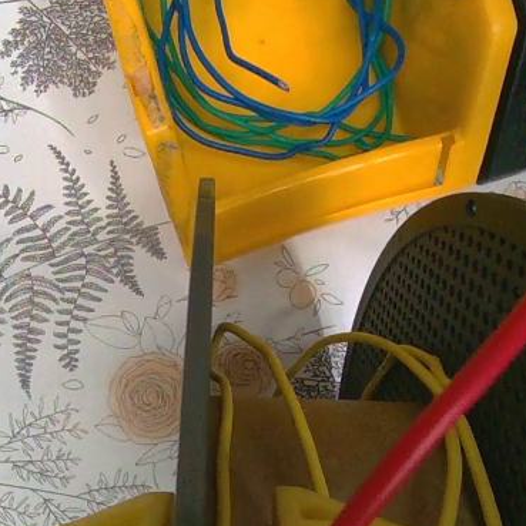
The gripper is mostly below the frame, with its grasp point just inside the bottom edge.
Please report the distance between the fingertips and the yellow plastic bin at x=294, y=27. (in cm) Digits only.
22.3

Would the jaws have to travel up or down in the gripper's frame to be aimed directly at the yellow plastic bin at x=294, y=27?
up

